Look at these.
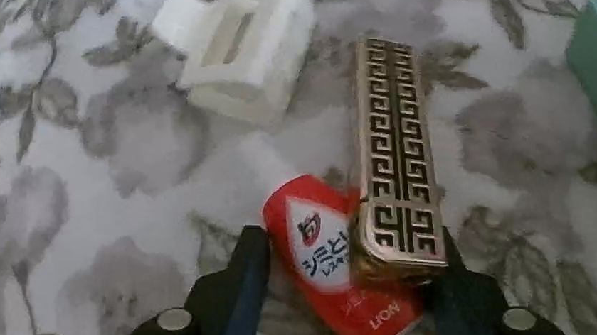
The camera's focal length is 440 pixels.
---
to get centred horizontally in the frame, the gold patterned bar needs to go left.
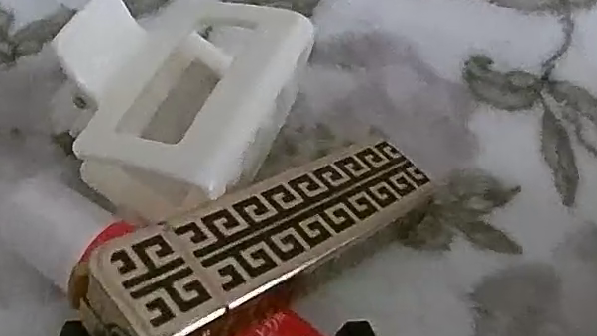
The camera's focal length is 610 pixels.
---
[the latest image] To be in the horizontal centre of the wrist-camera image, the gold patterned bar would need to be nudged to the right.
